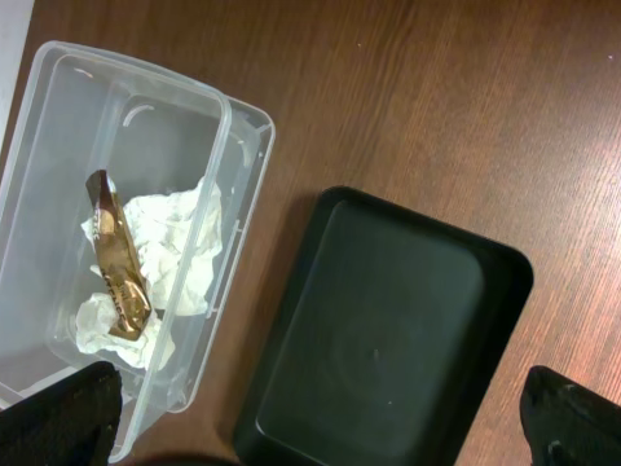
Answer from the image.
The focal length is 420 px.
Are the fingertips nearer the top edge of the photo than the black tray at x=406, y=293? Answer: No.
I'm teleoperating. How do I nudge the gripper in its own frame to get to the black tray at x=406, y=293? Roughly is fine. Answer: It's 8 cm right, 14 cm down and 25 cm forward in the gripper's frame.
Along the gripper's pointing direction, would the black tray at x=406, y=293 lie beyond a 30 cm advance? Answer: no
